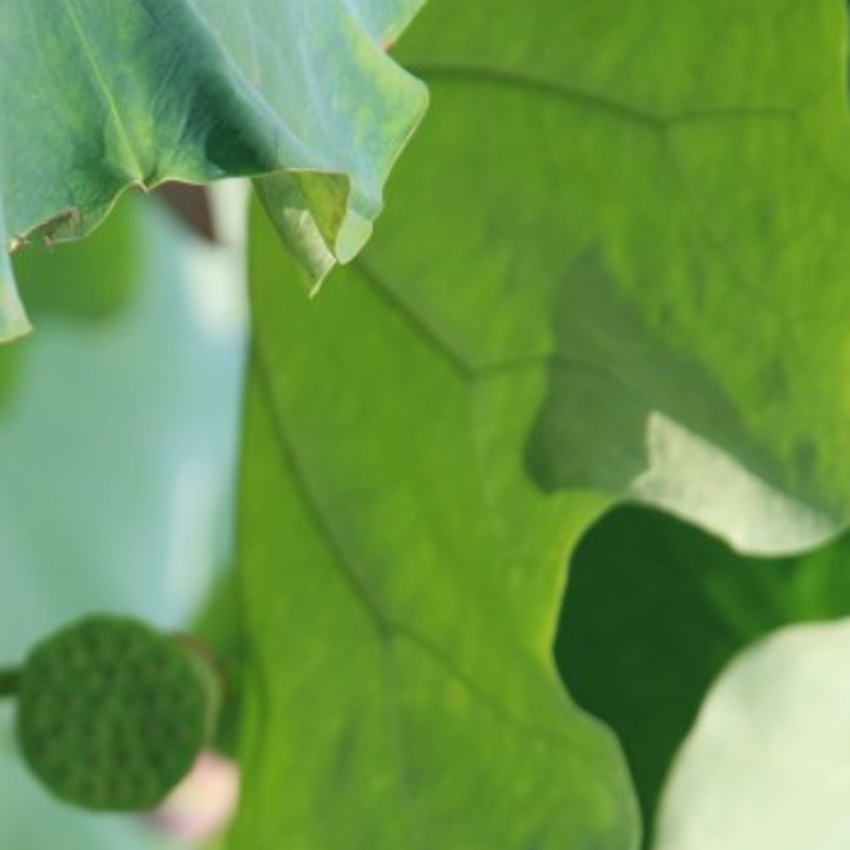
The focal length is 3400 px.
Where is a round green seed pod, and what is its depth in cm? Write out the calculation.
Position in the image: (113, 712)
Edge pixels: (18, 731), (217, 690)
Size in the image = √((217 - 18)² + (731 - 690)²) = 203 px
Actual size ≈ 5.4 cm
Depth = focal length × actual size / size in the image = 3400 × 5.4 / 203 = 90.4 cm
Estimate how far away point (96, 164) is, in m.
0.681
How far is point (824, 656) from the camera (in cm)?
83.7
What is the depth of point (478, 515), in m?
0.819
